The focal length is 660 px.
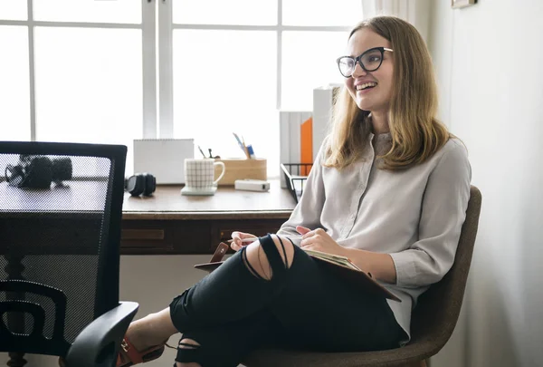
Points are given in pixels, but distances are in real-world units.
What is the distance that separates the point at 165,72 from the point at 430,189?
4.25 feet

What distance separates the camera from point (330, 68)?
2486mm

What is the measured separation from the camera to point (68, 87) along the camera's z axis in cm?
242

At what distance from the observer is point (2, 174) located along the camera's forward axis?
1.28m

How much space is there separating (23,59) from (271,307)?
1549mm

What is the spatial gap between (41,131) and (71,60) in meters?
0.28

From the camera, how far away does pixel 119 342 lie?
3.66 ft

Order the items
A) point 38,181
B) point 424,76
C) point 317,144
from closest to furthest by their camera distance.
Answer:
1. point 38,181
2. point 424,76
3. point 317,144

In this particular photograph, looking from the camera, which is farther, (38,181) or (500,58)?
(500,58)

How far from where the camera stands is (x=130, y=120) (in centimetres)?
245

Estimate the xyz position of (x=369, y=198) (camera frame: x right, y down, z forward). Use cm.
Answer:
(23, 4, 157)

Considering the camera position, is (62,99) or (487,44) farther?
(62,99)

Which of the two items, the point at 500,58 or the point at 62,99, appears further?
the point at 62,99

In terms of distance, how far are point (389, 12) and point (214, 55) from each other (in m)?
0.67

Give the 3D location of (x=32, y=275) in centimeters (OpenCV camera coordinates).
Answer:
(-47, 18, 129)

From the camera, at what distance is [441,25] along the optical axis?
218 centimetres

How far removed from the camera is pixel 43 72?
241cm

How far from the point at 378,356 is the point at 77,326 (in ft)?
1.96

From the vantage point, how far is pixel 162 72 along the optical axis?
7.98 ft

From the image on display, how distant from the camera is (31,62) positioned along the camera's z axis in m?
2.39

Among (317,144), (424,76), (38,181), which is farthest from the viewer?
(317,144)

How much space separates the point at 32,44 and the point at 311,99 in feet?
3.42

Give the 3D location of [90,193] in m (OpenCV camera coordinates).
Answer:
(-0.35, 0.02, 1.26)
